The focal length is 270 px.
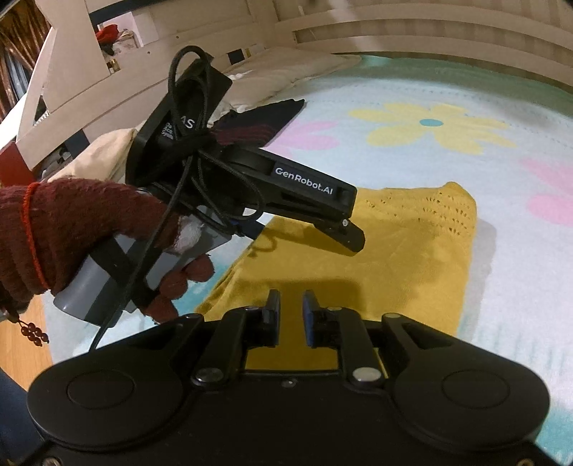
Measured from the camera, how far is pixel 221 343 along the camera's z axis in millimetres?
71

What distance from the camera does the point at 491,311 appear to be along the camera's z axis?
170mm

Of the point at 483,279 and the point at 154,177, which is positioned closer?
the point at 154,177

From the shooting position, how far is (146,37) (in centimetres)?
60.8

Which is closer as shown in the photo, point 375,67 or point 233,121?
point 233,121

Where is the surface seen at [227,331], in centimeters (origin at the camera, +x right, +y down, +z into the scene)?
(-2.0, 2.9, 7.8)

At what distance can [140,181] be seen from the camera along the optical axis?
0.139 meters

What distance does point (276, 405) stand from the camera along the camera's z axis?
0.048m

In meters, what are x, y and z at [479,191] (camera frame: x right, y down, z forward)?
(0.236, -0.059, 0.270)

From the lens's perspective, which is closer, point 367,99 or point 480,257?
point 480,257

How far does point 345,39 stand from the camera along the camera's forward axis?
840 mm

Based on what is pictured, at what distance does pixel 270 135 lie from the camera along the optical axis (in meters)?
0.516

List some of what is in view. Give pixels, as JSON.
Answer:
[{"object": "red glove", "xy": [71, 229]}]

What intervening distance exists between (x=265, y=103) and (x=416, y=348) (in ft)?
2.534

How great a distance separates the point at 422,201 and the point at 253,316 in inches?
7.96

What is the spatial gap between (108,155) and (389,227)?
548mm

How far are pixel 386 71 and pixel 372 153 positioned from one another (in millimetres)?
556

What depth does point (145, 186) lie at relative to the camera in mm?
143
